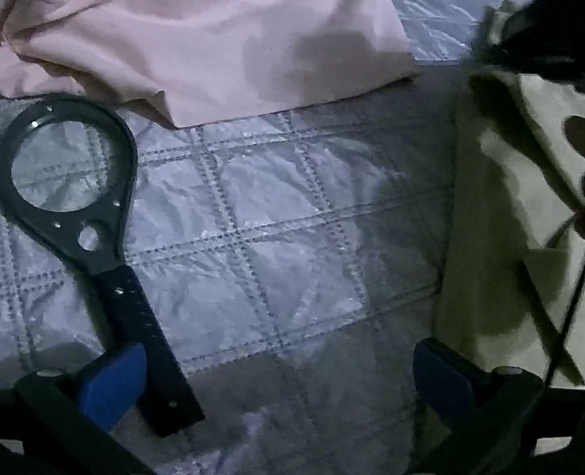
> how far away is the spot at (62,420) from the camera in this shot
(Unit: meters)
0.077
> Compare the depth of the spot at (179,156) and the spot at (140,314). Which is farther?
spot at (179,156)
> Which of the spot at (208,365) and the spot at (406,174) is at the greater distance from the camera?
spot at (406,174)
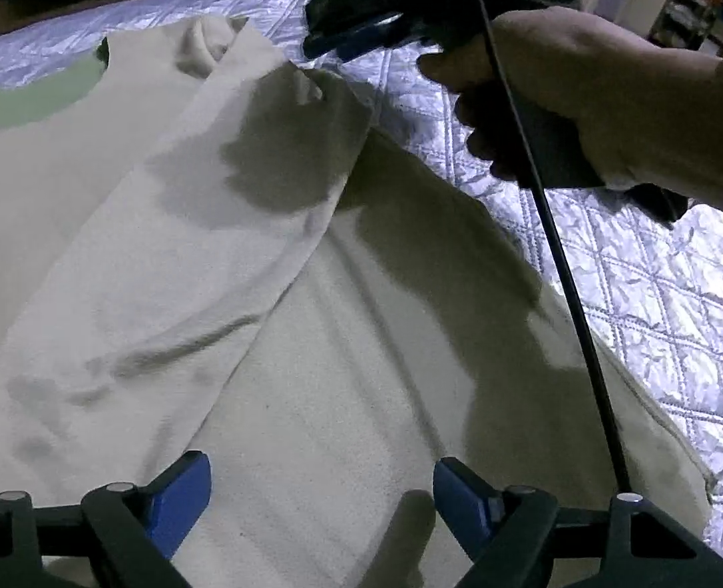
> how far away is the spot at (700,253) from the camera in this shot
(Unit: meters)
0.342
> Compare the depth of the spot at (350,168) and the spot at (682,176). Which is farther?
spot at (350,168)
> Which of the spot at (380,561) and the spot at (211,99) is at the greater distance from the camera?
spot at (211,99)
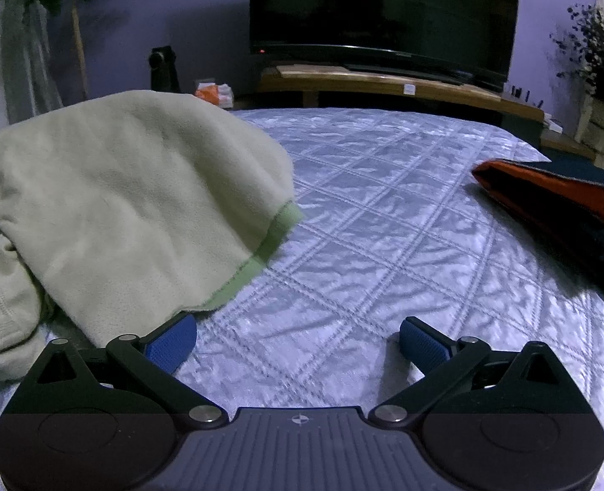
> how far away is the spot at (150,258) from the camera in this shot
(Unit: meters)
0.156
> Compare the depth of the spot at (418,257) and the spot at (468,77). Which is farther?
spot at (468,77)
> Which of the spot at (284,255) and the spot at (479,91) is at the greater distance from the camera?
spot at (479,91)
